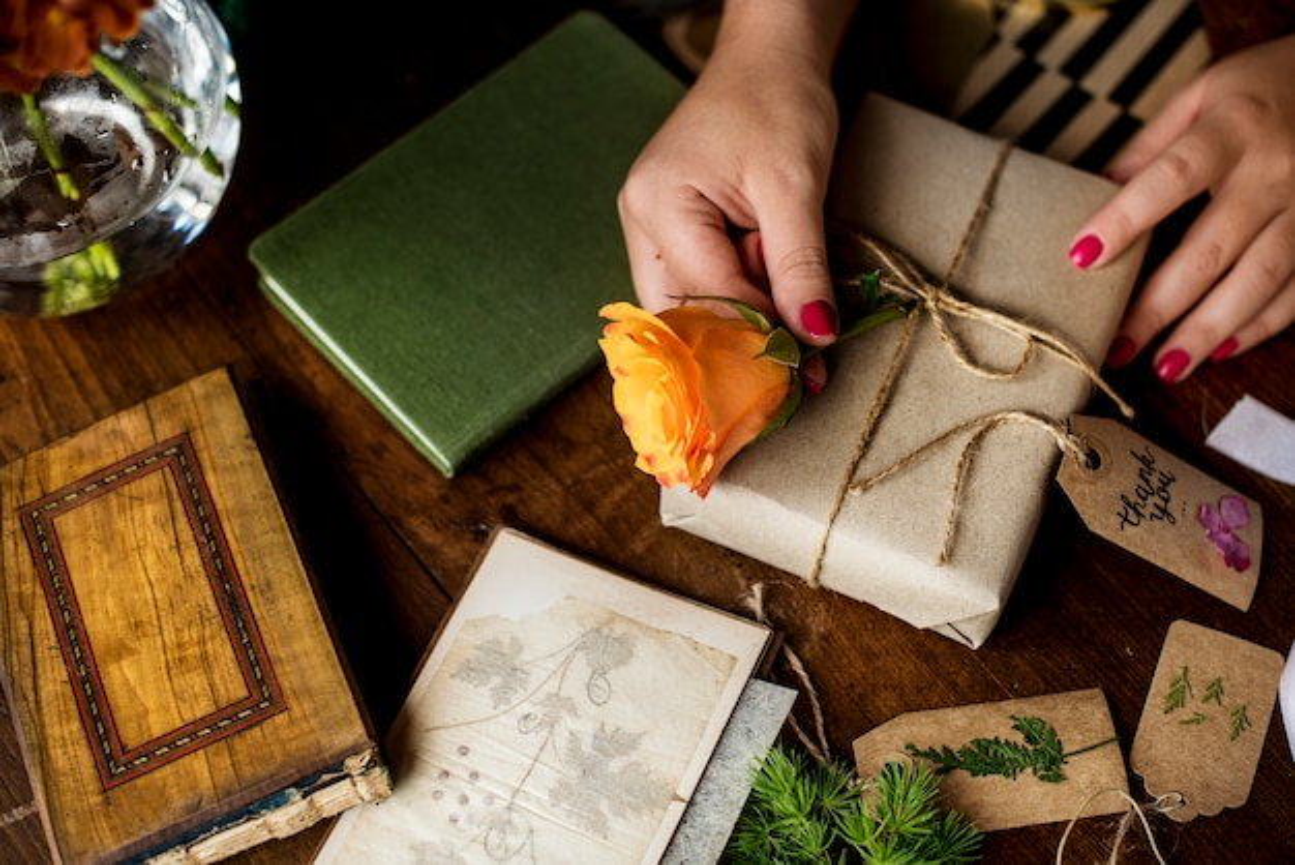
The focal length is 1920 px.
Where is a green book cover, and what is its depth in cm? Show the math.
Location: (476, 241)
Endpoints: (360, 390), (634, 42)
Apparent span = √((634 − 360)² + (390 − 42)²) = 443 px
Physical span ≈ 18.9 cm
Depth = focal length × physical span / apparent span = 1920 × 18.9 / 443 = 81.9 cm
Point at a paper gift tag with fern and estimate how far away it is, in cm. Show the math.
Location: (1012, 758)
Endpoints: (855, 746), (1124, 766)
Apparent span = √((1124 − 855)² + (766 − 746)²) = 270 px
Physical span ≈ 10.3 cm
Depth = focal length × physical span / apparent span = 1920 × 10.3 / 270 = 73.2 cm
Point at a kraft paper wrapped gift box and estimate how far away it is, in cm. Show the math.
Location: (929, 385)
Endpoints: (855, 597), (1016, 150)
Apparent span = √((1016 − 855)² + (597 − 150)²) = 475 px
Physical span ≈ 18.4 cm
Depth = focal length × physical span / apparent span = 1920 × 18.4 / 475 = 74.4 cm
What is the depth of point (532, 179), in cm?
83.9
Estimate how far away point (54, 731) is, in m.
0.717
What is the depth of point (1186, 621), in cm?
75.7
